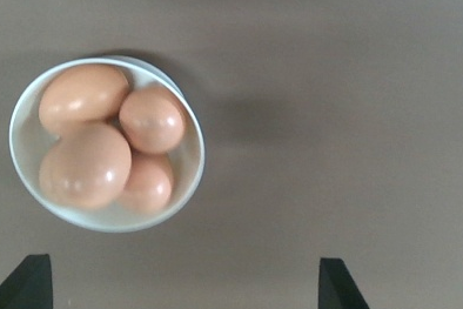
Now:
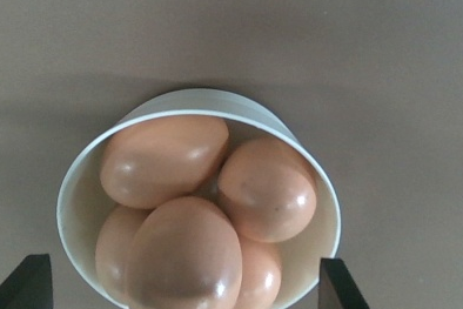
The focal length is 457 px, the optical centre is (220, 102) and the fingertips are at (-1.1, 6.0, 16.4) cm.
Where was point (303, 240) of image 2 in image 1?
[186, 159]
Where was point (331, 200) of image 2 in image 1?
[195, 124]
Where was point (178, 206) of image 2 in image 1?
[88, 127]
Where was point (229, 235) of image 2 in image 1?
[121, 144]
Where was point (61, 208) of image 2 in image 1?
[12, 140]
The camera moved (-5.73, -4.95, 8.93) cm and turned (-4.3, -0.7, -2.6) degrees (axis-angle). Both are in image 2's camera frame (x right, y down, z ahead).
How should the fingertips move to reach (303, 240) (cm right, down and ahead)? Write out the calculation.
In image 1: (186, 159)
Lens distortion: small
Without the rotation = (186, 159) rotated by (4.3, 0.7, 2.6) degrees = (190, 123)
Shift in y = 123 - 240 = -117 px
Pixels from centre = 123 - 102 = 21 px
Depth = (focal length · move down - pixels from centre · move ahead) / shift = (457 · (-4.95) - 21 · 8.93) / (-117) = (-2262.15 - 187.53) / (-117) = -2449.68 / (-117) = 20.9 cm
Right of the camera = (x - centre x) · depth / focal length = (303 - 220) · 20.9 / 457 = 3.8 cm
Down from the camera = (y - centre y) · depth / focal length = (240 - 102) · 20.9 / 457 = 6.3 cm
From the fingertips = (right, down, depth) - fingertips = (3.8, 6.3, 20.9) - (-1.1, 6.0, 16.4) = (4.9, 0.3, 4.5) cm
Between the fingers? no
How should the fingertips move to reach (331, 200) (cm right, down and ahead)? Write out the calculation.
In image 1: (195, 124)
Lens distortion: small
Without the rotation = (195, 124) rotated by (4.3, 0.7, 2.6) degrees = (200, 89)
Shift in x = 200 - 331 = -131 px
Pixels from centre = 200 - 220 = -20 px
Depth = (focal length · move right - pixels from centre · move ahead) / shift = (457 · (-5.73) - (-20) · 8.93) / (-131) = (-2618.61 - (-178.6)) / (-131) = -2440.01 / (-131) = 18.6 cm
Right of the camera = (x - centre x) · depth / focal length = (331 - 220) · 18.6 / 457 = 4.5 cm
Down from the camera = (y - centre y) · depth / focal length = (200 - 102) · 18.6 / 457 = 4.0 cm
From the fingertips = (right, down, depth) - fingertips = (4.5, 4.0, 18.6) - (-1.1, 6.0, 16.4) = (5.6, -2.0, 2.2) cm
Between the fingers? no
